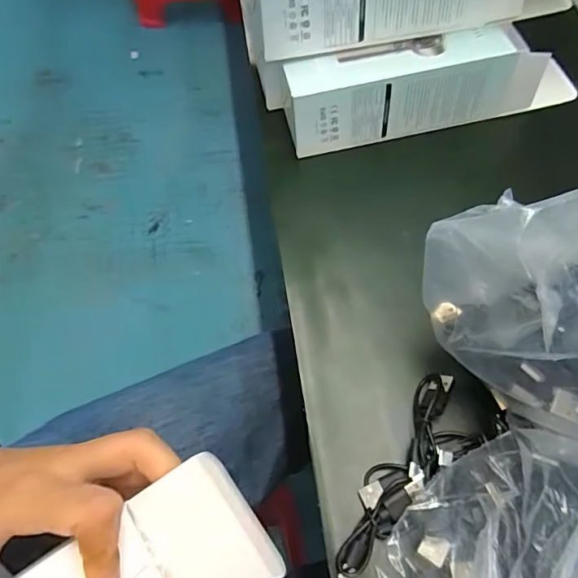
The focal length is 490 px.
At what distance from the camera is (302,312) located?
31.4 cm

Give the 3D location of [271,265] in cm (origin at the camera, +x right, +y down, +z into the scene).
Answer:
(-4.3, -5.8, 120.4)

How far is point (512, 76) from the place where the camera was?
35.2cm

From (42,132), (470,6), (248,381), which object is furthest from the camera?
(42,132)

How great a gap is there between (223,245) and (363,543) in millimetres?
1059

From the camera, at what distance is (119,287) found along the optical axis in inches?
48.32

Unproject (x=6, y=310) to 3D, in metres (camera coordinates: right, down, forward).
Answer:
(-0.675, 0.051, 1.199)

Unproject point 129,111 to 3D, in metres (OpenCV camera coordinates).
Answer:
(-0.494, -0.551, 1.540)

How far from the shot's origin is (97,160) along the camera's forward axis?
1419 mm

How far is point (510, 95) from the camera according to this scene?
0.368m

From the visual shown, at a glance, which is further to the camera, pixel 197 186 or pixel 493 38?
pixel 197 186

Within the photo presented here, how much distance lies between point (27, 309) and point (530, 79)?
118.9 centimetres

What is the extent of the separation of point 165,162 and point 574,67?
1.139 metres

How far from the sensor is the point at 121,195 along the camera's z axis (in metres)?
1.347

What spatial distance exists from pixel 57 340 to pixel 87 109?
30.25 inches

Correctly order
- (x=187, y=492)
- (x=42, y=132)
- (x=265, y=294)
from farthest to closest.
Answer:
(x=42, y=132) → (x=265, y=294) → (x=187, y=492)

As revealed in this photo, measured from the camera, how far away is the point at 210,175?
53.91 inches

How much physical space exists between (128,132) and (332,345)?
1366mm

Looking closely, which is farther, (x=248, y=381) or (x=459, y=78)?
(x=248, y=381)

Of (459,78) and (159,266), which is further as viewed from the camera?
(159,266)

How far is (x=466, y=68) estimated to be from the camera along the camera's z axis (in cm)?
34.2

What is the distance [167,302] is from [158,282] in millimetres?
65

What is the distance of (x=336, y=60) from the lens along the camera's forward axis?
34.7 centimetres
